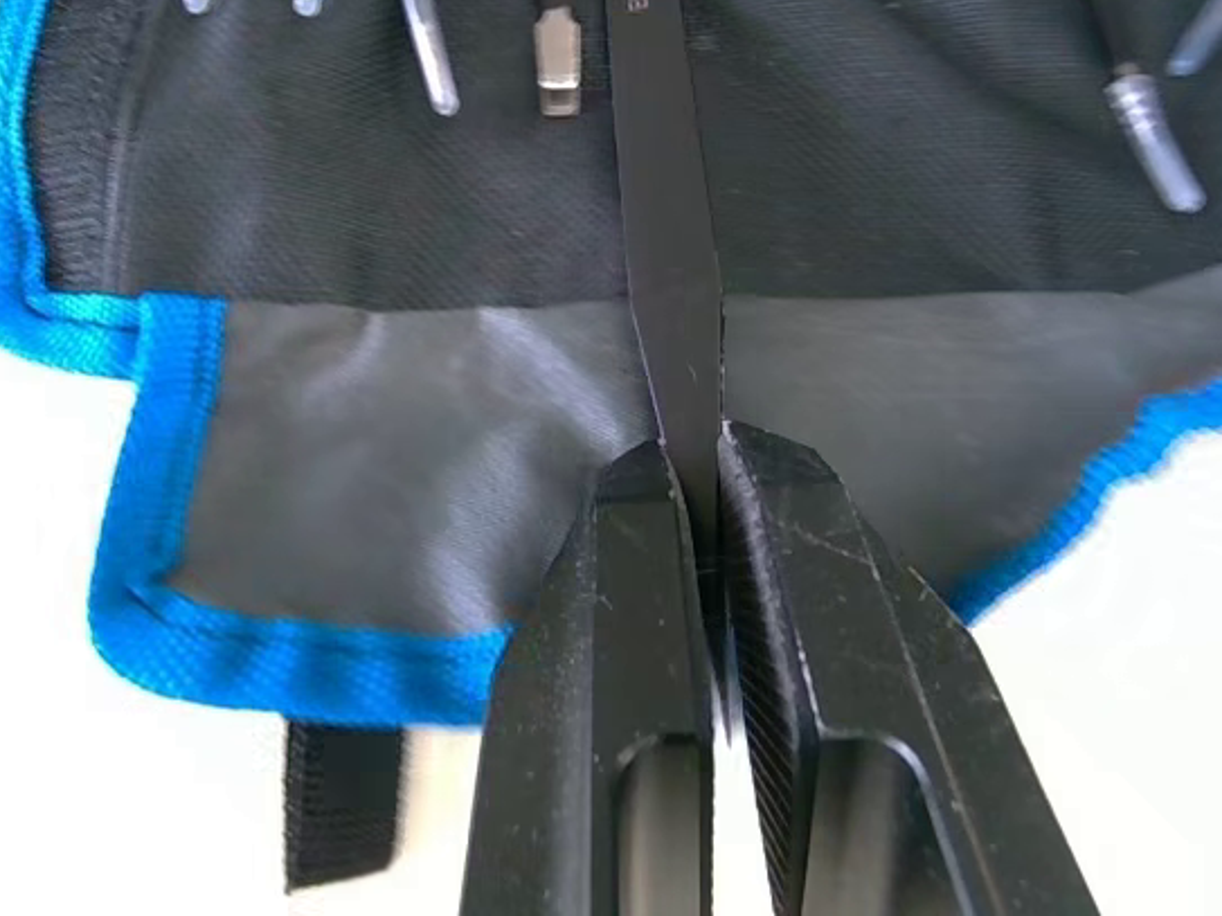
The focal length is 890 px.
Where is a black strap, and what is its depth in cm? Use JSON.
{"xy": [345, 770], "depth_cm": 10.0}
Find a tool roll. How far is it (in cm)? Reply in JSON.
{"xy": [293, 174], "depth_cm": 11.9}
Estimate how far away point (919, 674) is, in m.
0.06
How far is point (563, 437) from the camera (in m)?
0.11
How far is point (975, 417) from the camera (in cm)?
11.8
